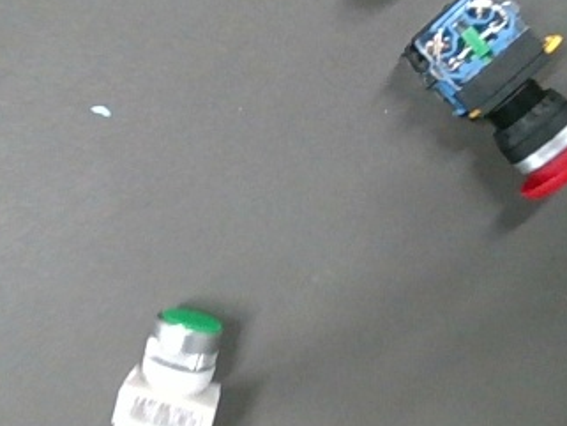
<question>nearer the camera? pixel (497, 370) or pixel (509, 87)</question>
<answer>pixel (509, 87)</answer>
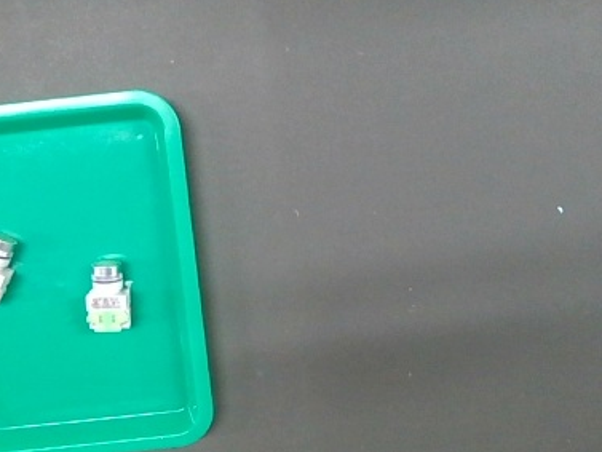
<question>nearer the camera? pixel (591, 318) or pixel (32, 43)</question>
<answer>pixel (32, 43)</answer>
